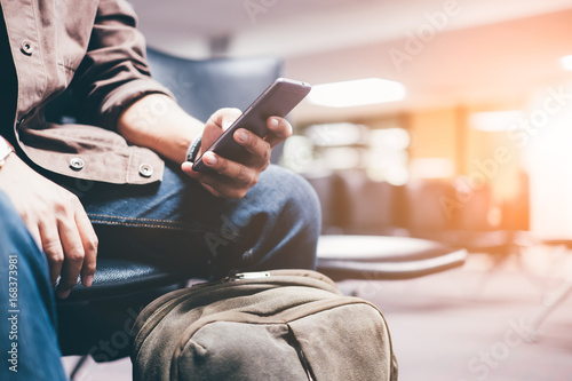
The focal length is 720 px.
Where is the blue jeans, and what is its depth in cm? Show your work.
Location: (208, 222)
Endpoints: (89, 217), (318, 229)
Apparent span = sqrt((318 - 89)^2 + (229 - 217)^2) = 229 px
Actual span: about 26.9 cm
Depth = focal length * actual span / apparent span = 720 * 26.9 / 229 = 84.6 cm
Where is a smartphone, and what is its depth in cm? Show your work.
Location: (257, 118)
Endpoints: (197, 171), (300, 81)
Apparent span = sqrt((300 - 197)^2 + (171 - 81)^2) = 137 px
Actual span: about 14.8 cm
Depth = focal length * actual span / apparent span = 720 * 14.8 / 137 = 77.8 cm
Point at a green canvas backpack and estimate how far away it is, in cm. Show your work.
Location: (262, 332)
Endpoints: (132, 332), (388, 332)
Apparent span = 388 - 132 = 256 px
Actual span: about 26.9 cm
Depth = focal length * actual span / apparent span = 720 * 26.9 / 256 = 75.7 cm
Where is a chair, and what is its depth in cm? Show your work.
Location: (138, 278)
Endpoints: (72, 376), (219, 58)
Apparent span = sqrt((219 - 72)^2 + (376 - 58)^2) = 350 px
Actual span: about 41.2 cm
Depth = focal length * actual span / apparent span = 720 * 41.2 / 350 = 84.8 cm
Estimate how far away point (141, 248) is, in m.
0.818
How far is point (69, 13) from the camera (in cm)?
89.0
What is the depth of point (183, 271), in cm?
85.0
